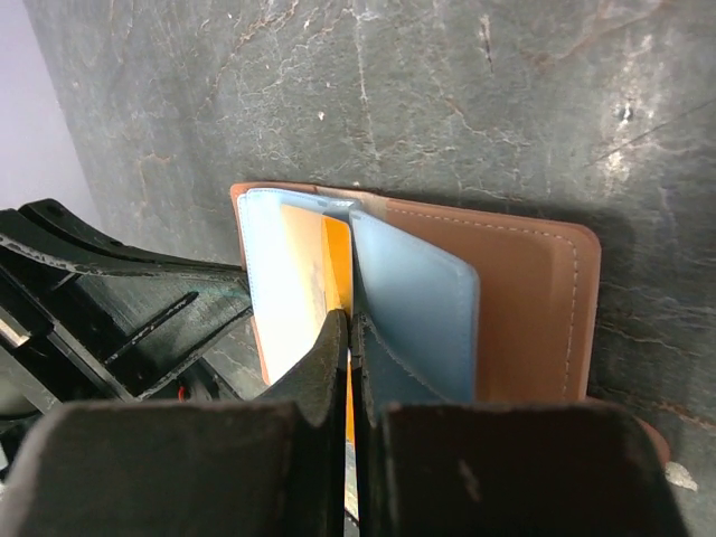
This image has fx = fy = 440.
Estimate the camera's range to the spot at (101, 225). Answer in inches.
roughly 22.6 inches

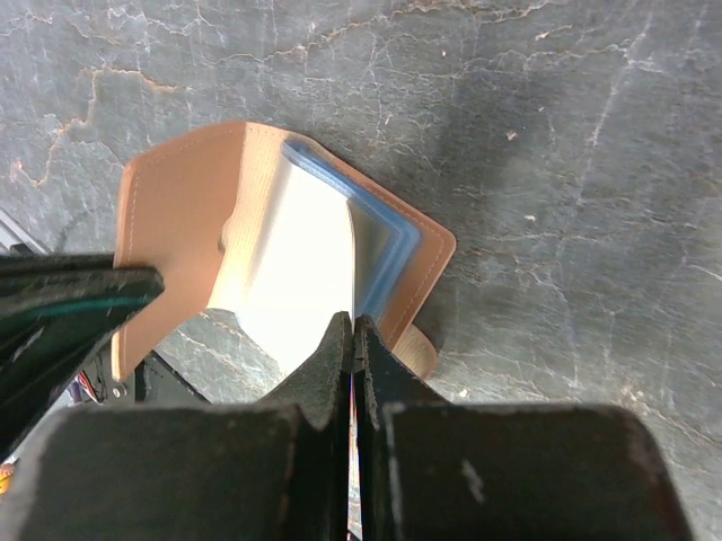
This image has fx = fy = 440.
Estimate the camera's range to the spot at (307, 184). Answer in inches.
roughly 6.9 inches

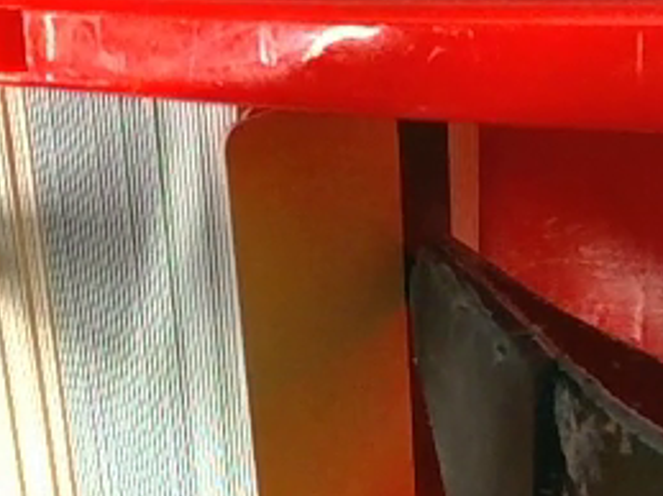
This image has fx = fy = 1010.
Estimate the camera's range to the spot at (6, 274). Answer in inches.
roughly 5.7 inches

